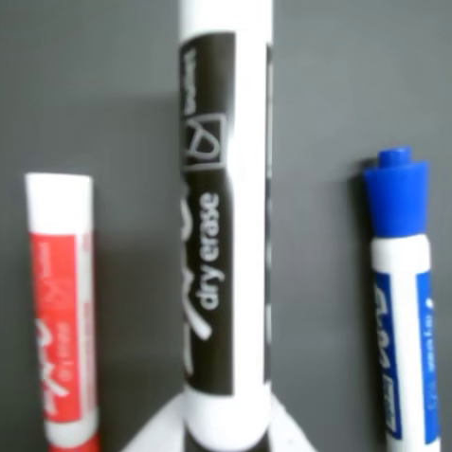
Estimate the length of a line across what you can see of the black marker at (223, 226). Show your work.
Real size ≈ 1.7 cm
Edge pixels: (181, 227), (269, 226)
Apparent size = sqrt((269 - 181)^2 + (227 - 226)^2) = 88 px
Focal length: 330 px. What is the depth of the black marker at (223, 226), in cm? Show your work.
Distance from the camera = focal length * real size / apparent size = 330 * 1.7 / 88 = 6.4 cm
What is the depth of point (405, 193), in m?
0.101
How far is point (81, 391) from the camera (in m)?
0.111
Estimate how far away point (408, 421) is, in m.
0.115
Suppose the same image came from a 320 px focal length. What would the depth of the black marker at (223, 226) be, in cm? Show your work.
Distance from the camera = focal length * real size / apparent size = 320 * 1.7 / 88 = 6.2 cm
